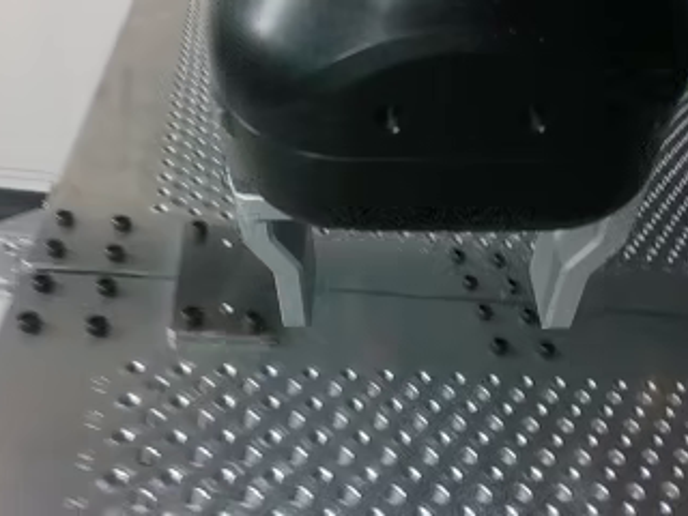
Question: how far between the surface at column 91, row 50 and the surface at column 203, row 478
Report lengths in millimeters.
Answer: Close to 519 millimeters.

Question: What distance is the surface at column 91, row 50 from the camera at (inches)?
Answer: Close to 25.7 inches.

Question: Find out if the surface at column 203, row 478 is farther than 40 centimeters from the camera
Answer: No.

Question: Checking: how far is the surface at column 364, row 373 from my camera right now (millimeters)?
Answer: Roughly 329 millimeters from the viewpoint.

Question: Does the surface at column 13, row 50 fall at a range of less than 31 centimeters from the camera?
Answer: No.

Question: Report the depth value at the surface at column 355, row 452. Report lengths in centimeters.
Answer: Looks like 28.7 centimeters.

